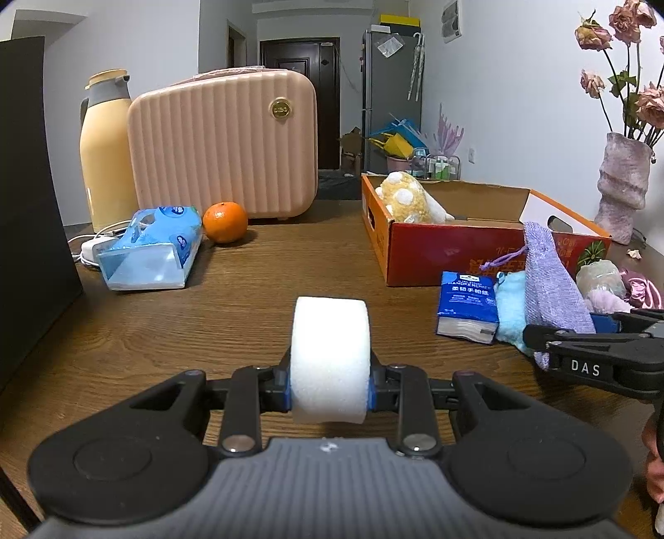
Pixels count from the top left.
please estimate depth for pixel x=434, y=159
72 inches
please estimate depth for pixel x=114, y=117
15 inches
please estimate depth for pixel x=427, y=85
92 inches
please estimate depth for pixel x=133, y=241
11 inches
